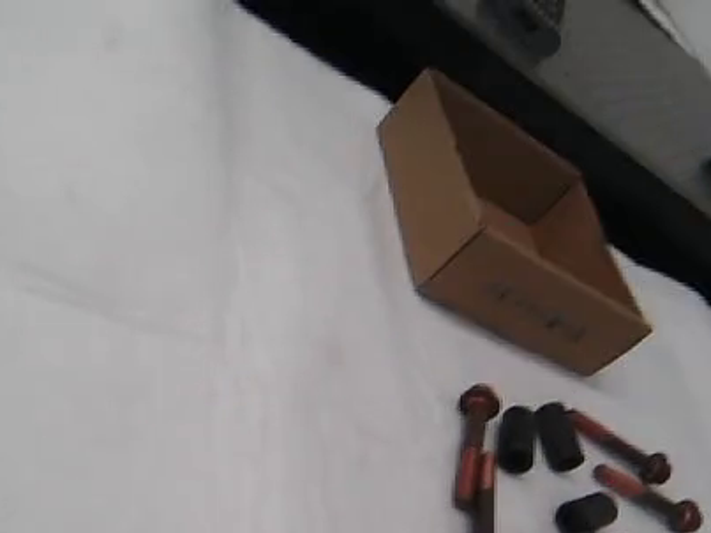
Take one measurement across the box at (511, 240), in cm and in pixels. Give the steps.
Real span ≈ 19.4 cm
Endpoints: (381, 147), (645, 336)
Span in pixels = sqrt((645 - 381)^2 + (336 - 147)^2) = 325 px
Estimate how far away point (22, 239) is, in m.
0.317
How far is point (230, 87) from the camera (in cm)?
47.4
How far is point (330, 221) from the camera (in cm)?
46.0
